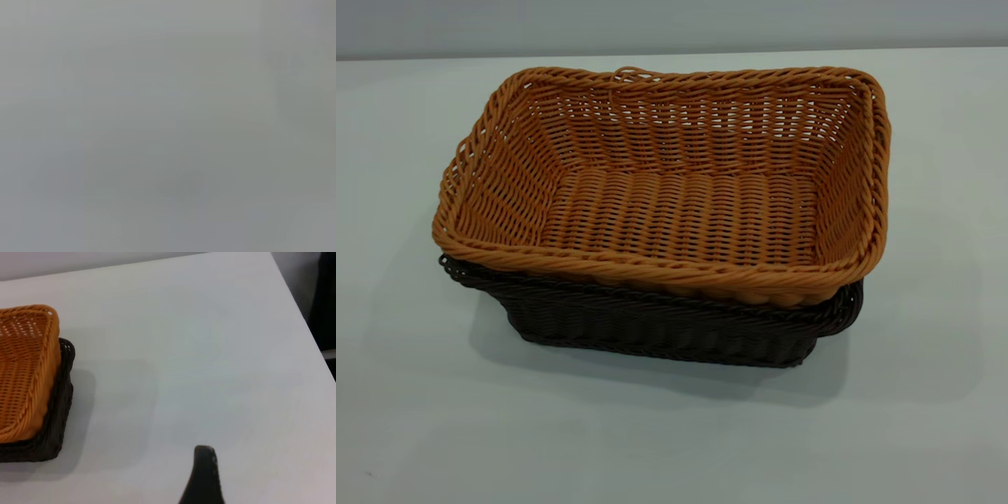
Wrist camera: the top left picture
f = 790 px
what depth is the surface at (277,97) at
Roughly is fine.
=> 53 centimetres
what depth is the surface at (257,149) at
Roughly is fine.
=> 52 centimetres
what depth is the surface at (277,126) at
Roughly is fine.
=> 52 centimetres
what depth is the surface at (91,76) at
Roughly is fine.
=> 54 centimetres
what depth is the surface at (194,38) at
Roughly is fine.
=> 55 centimetres
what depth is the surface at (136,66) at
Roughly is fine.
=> 54 centimetres
